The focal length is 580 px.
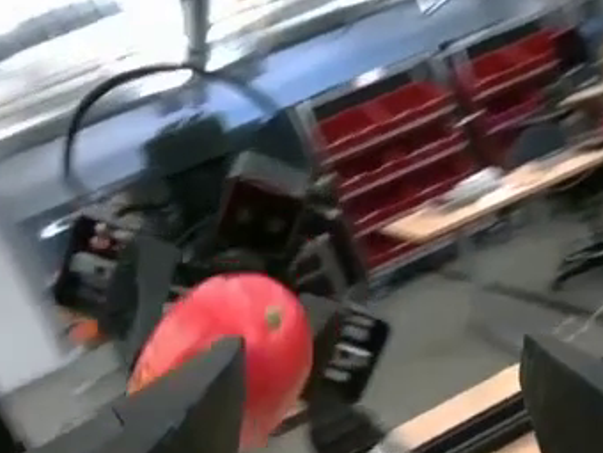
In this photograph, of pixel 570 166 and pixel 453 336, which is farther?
pixel 453 336

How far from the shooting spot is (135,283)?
0.29 metres

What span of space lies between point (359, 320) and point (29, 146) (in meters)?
4.93

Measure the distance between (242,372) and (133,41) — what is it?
459.5 centimetres

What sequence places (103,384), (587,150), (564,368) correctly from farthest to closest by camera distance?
(587,150) → (103,384) → (564,368)

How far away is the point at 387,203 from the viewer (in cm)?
449.8

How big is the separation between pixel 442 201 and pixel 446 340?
33.39 inches

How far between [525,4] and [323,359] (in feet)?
17.97

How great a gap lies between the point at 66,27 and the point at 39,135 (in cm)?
104.9

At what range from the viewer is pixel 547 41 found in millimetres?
4607

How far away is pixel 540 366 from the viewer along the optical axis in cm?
9.5

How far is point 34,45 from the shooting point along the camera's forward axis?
391.4 centimetres

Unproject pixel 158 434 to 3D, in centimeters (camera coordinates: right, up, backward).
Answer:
(-1.7, -2.4, -6.7)

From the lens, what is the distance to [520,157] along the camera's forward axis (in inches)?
133.05

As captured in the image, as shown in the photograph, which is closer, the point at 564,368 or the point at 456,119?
the point at 564,368

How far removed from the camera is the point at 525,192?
8.601 feet

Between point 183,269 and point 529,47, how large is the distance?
490.8cm

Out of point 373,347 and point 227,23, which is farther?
point 227,23

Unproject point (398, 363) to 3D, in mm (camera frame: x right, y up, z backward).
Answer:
(561, -794, -3259)

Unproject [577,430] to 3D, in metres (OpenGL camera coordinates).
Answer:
(0.041, -0.031, -0.082)

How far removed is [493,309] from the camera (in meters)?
3.42

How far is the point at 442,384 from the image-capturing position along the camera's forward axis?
2782mm

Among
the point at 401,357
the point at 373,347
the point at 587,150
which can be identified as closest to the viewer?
the point at 373,347
